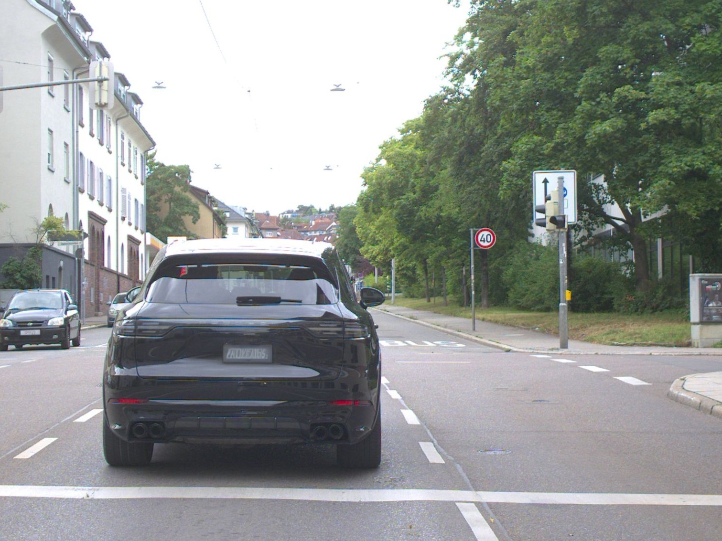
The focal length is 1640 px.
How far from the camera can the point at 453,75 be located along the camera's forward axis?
49621 mm

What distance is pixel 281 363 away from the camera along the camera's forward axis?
10.8 metres

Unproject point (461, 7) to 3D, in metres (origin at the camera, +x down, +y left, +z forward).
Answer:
(-8.08, -3.10, 50.62)

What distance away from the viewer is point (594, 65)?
132ft

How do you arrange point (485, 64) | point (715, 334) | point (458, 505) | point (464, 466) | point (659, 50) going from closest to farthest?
point (458, 505)
point (464, 466)
point (715, 334)
point (659, 50)
point (485, 64)

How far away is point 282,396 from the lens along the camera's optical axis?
35.2ft

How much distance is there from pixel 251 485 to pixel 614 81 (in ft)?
95.1

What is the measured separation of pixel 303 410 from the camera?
1063 cm

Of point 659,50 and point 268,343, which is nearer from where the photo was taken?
point 268,343

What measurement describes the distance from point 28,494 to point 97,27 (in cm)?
6990

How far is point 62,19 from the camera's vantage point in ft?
213

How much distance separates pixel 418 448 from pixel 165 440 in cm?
323

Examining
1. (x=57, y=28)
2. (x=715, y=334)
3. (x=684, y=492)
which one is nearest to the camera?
(x=684, y=492)

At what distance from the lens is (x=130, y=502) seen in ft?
33.6

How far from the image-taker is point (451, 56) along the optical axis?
2357 inches

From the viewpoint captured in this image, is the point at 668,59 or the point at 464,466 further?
the point at 668,59

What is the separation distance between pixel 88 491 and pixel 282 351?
5.12 feet

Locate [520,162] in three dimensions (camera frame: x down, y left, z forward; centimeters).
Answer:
(-319, -473, 4852)

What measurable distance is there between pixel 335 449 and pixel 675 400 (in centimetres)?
809

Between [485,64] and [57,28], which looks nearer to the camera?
[485,64]

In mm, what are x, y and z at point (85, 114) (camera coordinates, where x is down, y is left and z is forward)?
(-6911, 12269, 72810)

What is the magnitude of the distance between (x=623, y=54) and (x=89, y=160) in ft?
130

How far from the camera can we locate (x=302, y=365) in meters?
10.7
